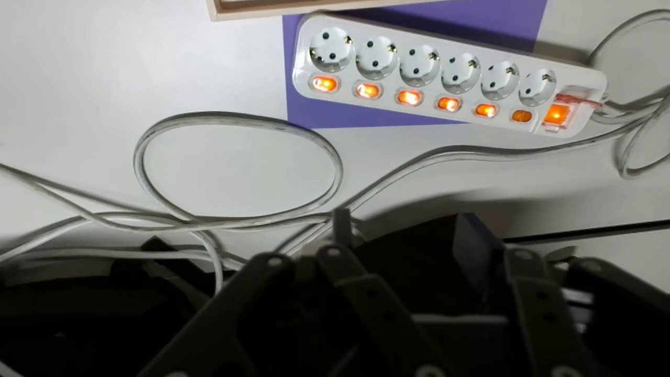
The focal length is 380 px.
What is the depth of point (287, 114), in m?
0.40
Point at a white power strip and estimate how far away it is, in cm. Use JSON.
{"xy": [368, 64], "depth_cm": 36.4}
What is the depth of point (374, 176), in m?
0.46
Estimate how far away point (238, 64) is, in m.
0.37
